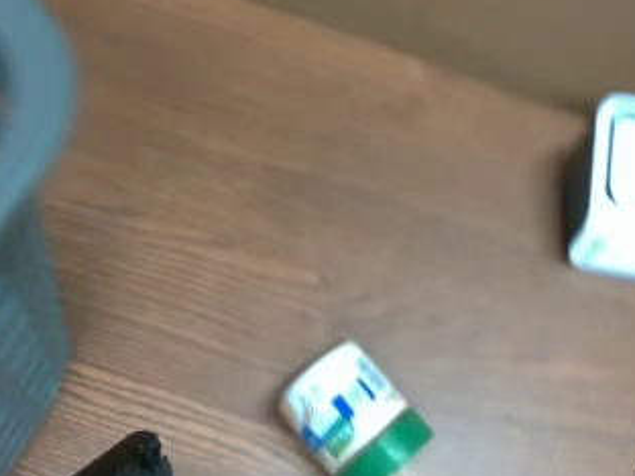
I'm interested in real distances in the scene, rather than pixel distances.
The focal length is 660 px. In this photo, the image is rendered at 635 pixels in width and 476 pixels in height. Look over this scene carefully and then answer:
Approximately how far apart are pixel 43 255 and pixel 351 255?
0.854 feet

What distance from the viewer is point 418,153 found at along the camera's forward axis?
0.579 meters

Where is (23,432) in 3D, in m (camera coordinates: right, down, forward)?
(-0.162, 0.108, 0.380)

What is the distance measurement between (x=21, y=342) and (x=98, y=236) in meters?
0.195

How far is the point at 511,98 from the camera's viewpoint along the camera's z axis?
2.048 ft

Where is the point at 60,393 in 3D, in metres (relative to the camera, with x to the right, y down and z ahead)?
(-0.168, 0.103, 0.450)

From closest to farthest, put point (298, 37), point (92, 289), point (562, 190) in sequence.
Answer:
point (92, 289)
point (562, 190)
point (298, 37)

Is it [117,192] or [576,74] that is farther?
[576,74]

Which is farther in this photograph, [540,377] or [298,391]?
[540,377]

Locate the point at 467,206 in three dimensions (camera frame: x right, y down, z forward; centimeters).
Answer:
(12.9, -2.7, 55.8)

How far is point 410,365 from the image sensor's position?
1.592 feet

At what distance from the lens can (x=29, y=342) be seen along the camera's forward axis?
12.94 inches

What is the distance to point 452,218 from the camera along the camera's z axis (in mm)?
551

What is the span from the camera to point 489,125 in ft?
1.982

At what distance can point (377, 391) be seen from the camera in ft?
1.310

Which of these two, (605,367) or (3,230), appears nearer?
(3,230)

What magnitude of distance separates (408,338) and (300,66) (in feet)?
0.898

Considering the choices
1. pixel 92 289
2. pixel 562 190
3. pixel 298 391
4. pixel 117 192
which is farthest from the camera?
pixel 562 190

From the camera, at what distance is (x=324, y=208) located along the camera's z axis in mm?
541

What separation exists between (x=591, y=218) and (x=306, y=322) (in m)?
0.234

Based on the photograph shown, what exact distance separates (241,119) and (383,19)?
0.177m

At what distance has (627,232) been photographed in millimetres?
497

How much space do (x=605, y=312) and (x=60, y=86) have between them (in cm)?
45.3
